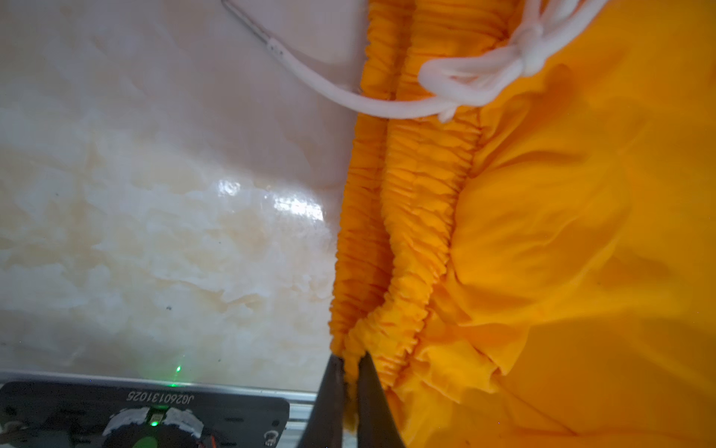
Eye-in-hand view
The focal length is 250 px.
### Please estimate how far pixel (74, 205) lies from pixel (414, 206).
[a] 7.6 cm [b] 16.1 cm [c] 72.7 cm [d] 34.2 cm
[b]

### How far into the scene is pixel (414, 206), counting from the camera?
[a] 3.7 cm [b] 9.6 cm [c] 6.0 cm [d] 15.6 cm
[b]

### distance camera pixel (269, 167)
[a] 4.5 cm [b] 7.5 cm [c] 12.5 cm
[c]

